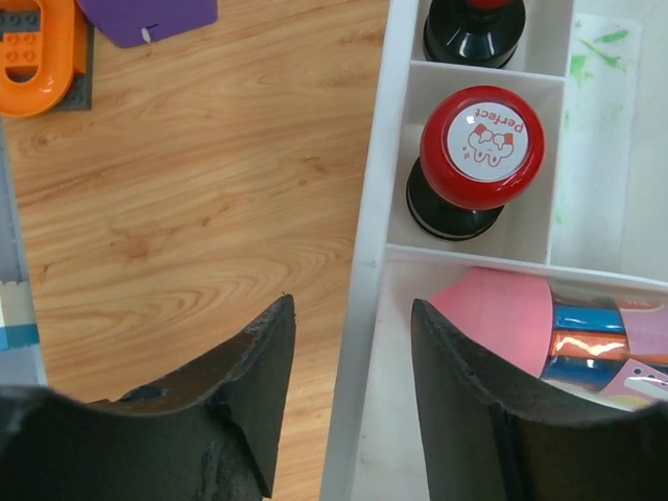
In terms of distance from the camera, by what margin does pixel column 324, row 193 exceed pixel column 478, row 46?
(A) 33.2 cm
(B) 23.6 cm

B

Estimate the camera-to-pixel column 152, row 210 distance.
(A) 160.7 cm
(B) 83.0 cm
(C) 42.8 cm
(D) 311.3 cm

C

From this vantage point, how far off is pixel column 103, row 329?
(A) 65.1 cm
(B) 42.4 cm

B

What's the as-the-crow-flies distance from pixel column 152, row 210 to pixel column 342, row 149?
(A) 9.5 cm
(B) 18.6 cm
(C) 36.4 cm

B

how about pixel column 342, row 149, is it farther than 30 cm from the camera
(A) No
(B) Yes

B

